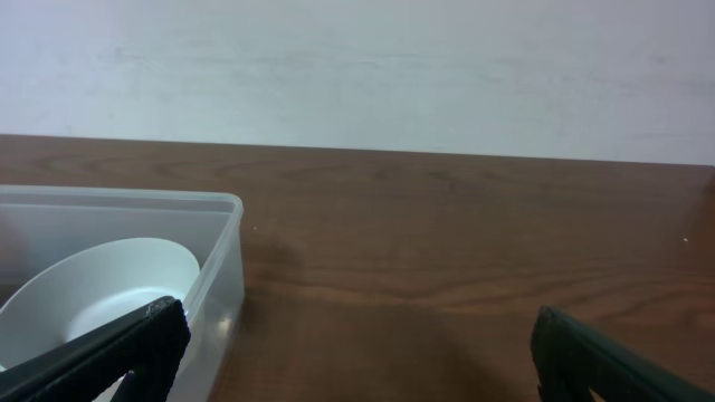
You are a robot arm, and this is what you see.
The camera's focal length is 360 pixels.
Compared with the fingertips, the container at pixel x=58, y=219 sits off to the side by 248 mm to the left.
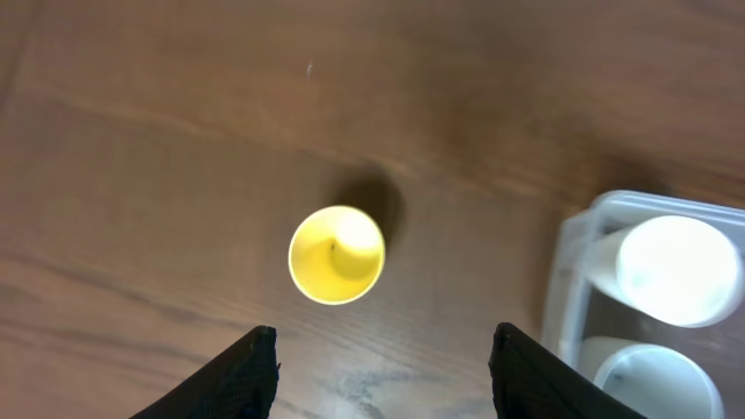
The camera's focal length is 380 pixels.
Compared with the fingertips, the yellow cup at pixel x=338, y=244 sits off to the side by 37 mm to the left.
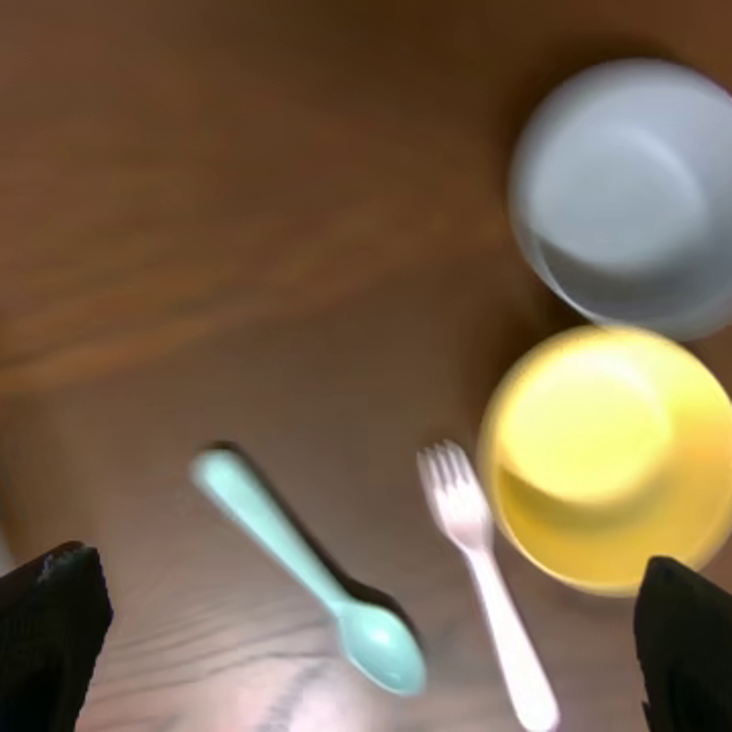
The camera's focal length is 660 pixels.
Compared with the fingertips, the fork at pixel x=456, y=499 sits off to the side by 48 mm to the right.
